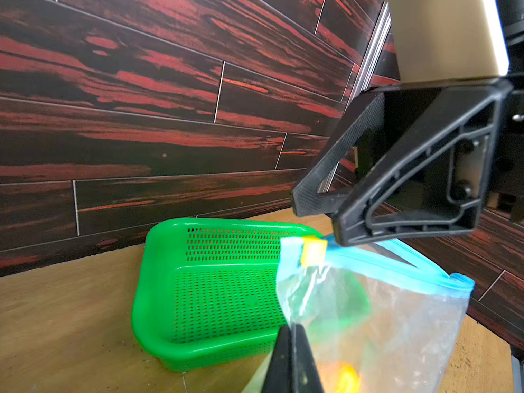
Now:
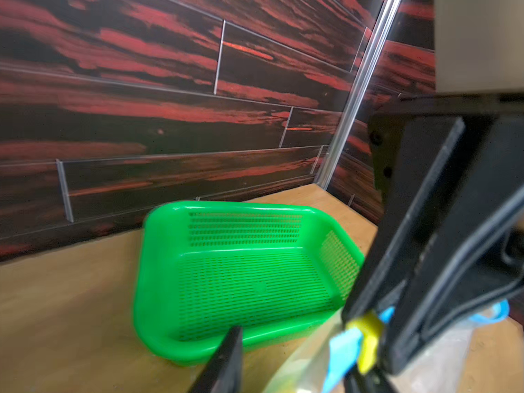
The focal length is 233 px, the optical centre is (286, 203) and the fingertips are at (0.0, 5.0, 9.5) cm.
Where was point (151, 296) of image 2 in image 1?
[148, 303]
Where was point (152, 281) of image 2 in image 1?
[150, 291]
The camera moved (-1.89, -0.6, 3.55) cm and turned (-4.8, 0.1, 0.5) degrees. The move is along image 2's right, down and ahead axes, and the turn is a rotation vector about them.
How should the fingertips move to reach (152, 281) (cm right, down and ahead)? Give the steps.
Same point in image 1: (150, 291)
Lens distortion: small, but non-square pixels can throw off triangulation
Depth ≈ 28.1 cm
Right of the camera ≈ -16.3 cm
Down from the camera ≈ 8.8 cm
From the fingertips = (right, down, depth) − fingertips = (-16.3, 8.8, 28.1) − (0.0, 5.0, 9.5) = (-16.3, 3.8, 18.6) cm
Between the fingers? no
